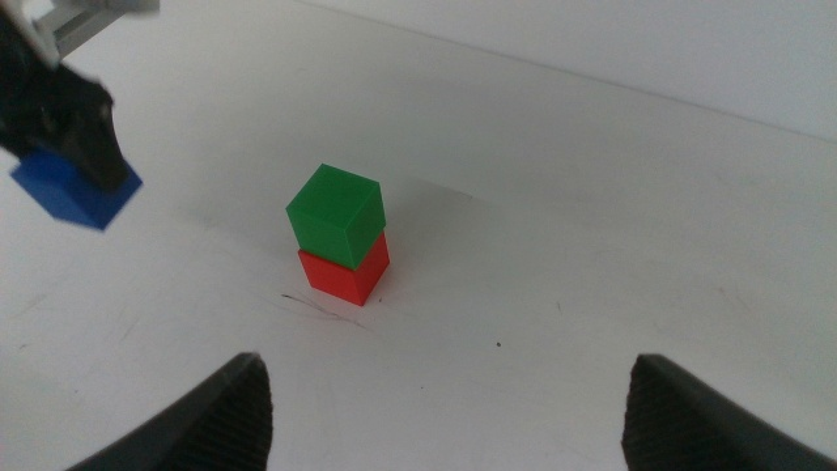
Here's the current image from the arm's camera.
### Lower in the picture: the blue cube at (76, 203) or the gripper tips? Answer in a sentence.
The gripper tips are lower in the picture.

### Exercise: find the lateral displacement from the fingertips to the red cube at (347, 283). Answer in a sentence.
The side offset from the fingertips to the red cube at (347, 283) works out to 64 mm left.

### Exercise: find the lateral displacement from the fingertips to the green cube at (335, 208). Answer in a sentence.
The side offset from the fingertips to the green cube at (335, 208) works out to 66 mm left.

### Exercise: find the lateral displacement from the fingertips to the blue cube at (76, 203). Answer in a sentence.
The side offset from the fingertips to the blue cube at (76, 203) works out to 228 mm left.

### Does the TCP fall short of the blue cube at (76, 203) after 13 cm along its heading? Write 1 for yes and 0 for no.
1

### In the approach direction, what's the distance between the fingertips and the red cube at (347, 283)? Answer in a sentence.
Along the gripper's pointing direction, the red cube at (347, 283) lies ahead of the fingertips by 321 mm.

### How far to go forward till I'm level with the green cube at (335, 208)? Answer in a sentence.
Counting only the direction the gripper points, the green cube at (335, 208) is ahead of the jaw tips by 292 mm.

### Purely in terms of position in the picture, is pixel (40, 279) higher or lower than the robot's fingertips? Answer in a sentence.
Pixel (40, 279) is higher in the picture.

